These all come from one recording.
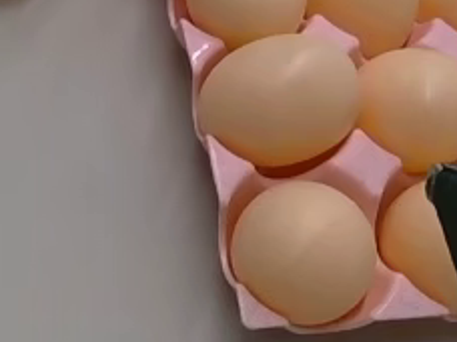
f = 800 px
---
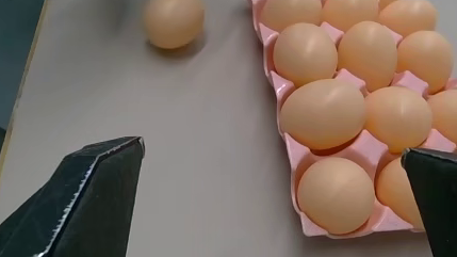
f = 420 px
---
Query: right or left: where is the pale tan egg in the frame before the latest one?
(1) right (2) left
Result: 1
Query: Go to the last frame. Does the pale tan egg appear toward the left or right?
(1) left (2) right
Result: 2
